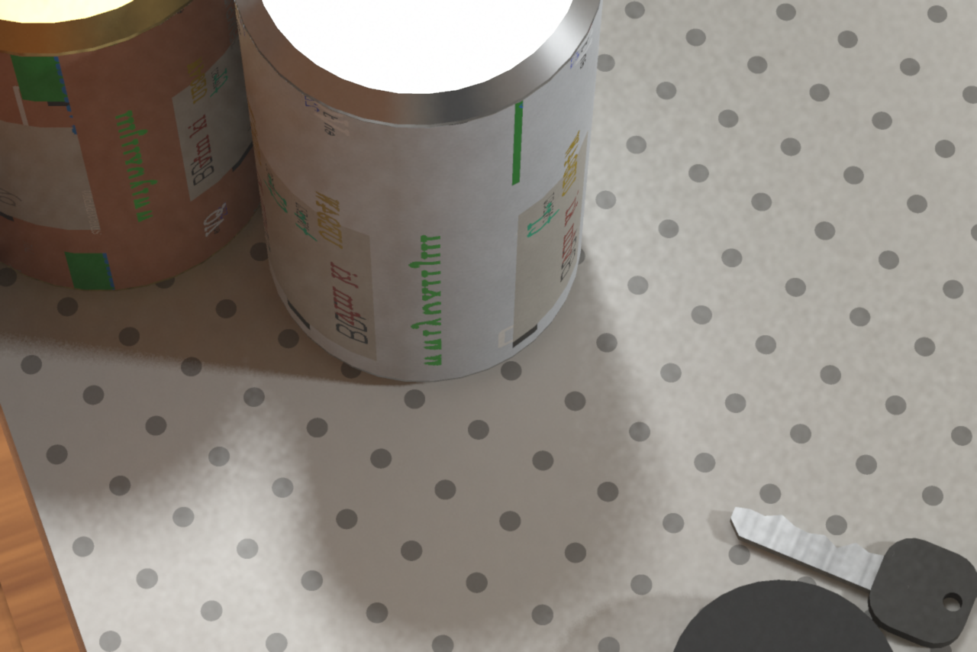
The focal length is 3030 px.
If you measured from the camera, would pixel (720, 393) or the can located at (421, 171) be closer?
The can located at (421, 171).
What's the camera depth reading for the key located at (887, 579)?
610 millimeters.
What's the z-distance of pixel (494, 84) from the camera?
521 millimeters.
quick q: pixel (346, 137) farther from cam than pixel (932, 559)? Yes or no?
No.
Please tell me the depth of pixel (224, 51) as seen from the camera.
572 millimeters.
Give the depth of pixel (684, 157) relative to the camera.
652 millimeters.
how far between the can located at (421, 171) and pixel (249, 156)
89 millimeters.
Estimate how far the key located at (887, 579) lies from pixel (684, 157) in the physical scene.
104 millimeters.
